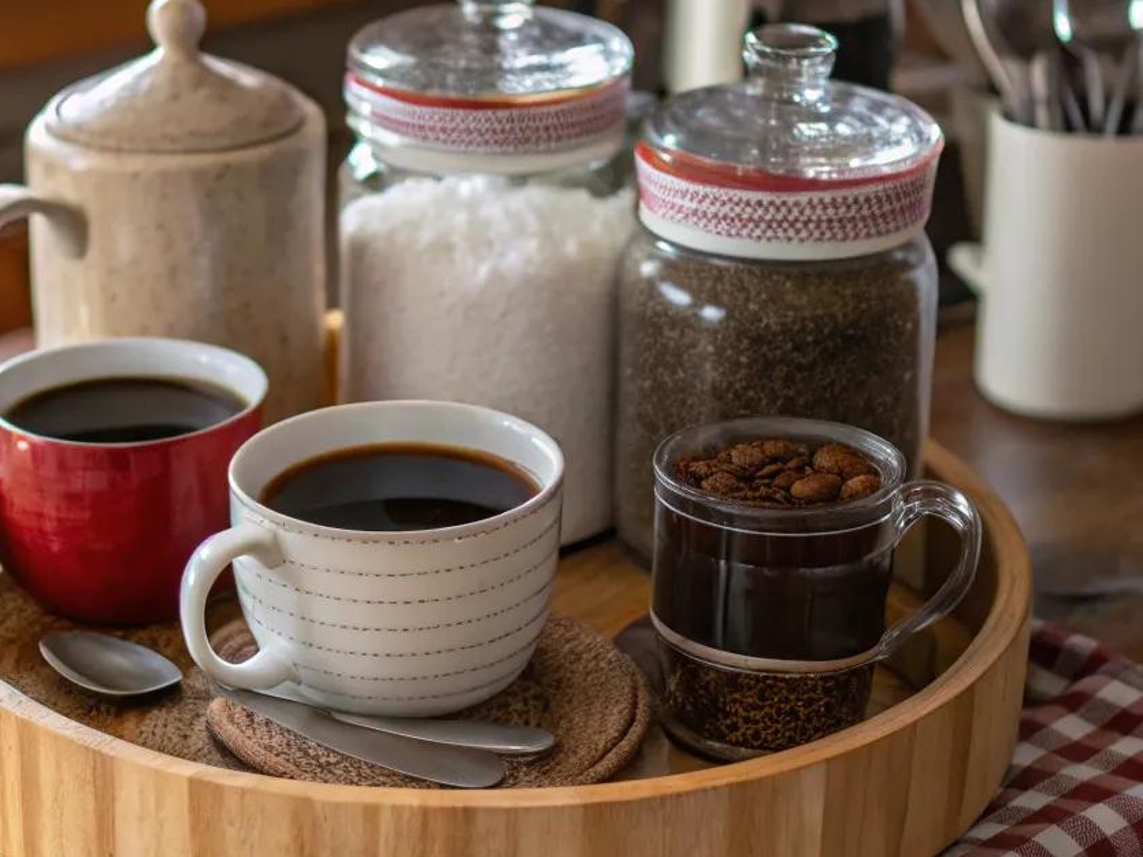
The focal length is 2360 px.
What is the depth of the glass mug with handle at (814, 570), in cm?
78.0
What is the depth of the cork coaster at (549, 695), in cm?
80.8
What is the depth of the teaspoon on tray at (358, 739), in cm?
76.6
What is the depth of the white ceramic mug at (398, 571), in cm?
76.0
